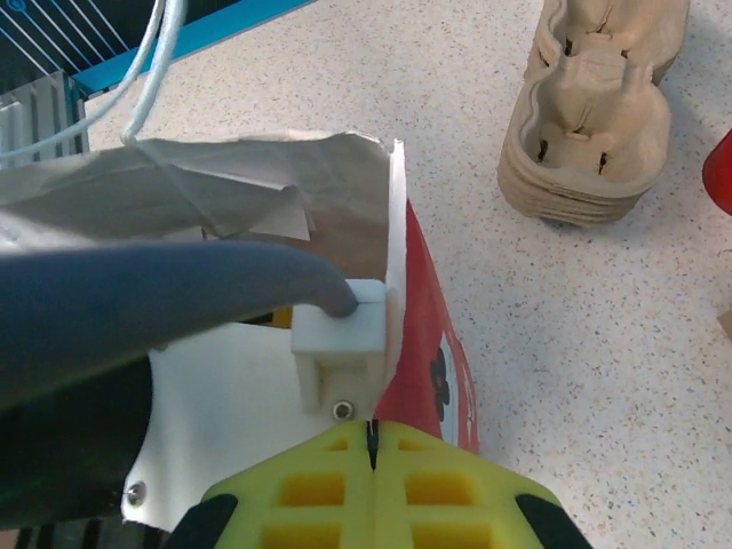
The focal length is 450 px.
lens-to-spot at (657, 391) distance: 13 in
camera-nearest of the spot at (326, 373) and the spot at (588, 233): the spot at (326, 373)
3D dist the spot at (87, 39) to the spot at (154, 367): 25 in
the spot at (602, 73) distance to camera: 13 in
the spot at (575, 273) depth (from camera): 15 in
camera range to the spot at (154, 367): 5 in
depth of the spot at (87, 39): 23 in
